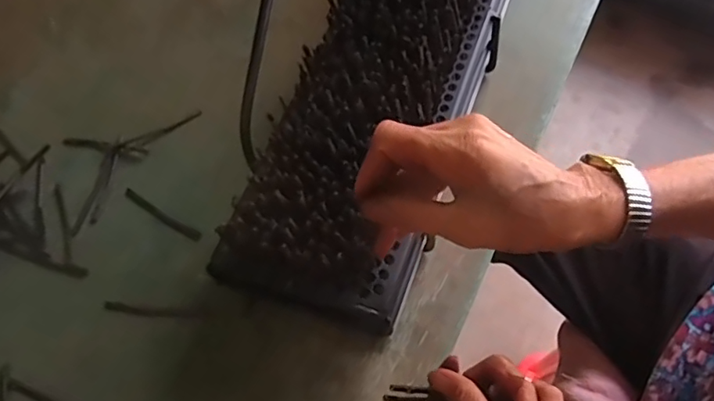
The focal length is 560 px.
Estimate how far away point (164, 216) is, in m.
0.535
